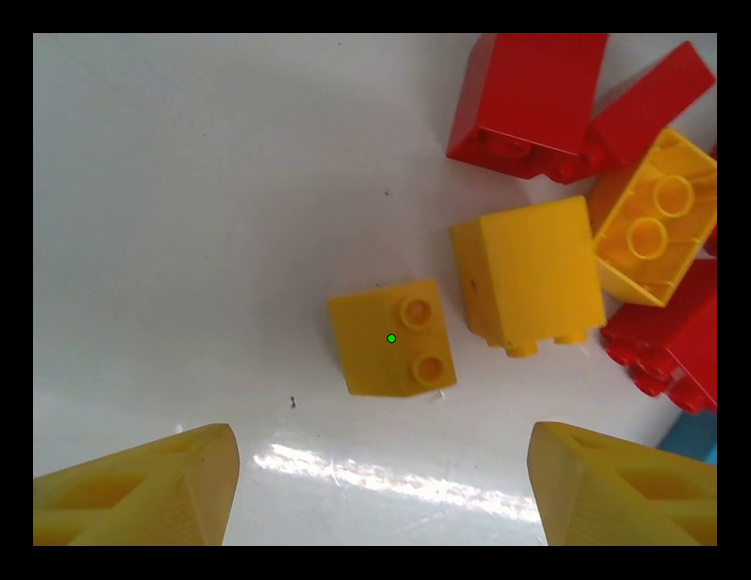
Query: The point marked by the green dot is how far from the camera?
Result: 11.8 cm
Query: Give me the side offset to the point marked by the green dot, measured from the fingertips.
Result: Right by 0.3 cm
